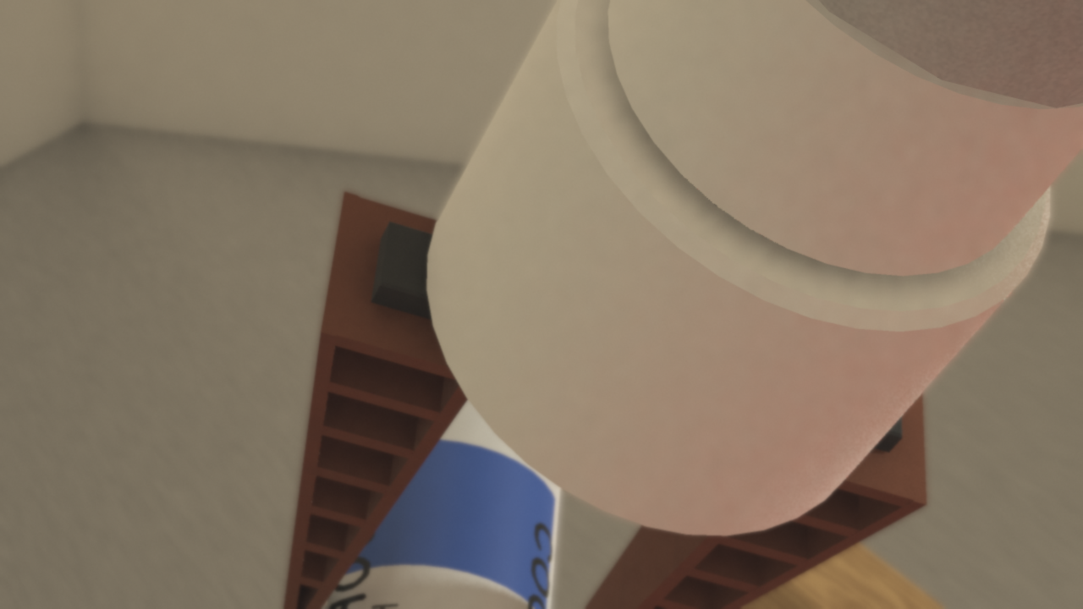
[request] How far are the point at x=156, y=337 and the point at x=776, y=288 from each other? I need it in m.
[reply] Approximately 3.12 meters
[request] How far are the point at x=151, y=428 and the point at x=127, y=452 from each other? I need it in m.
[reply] Approximately 0.08 meters
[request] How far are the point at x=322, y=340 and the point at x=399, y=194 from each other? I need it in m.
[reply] Approximately 3.69 meters
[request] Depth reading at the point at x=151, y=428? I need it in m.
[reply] Approximately 3.07 meters
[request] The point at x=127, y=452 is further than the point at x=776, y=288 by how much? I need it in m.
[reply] Approximately 2.67 meters
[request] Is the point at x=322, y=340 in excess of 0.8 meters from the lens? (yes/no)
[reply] No
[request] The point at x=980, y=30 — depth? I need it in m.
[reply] Approximately 0.28 meters
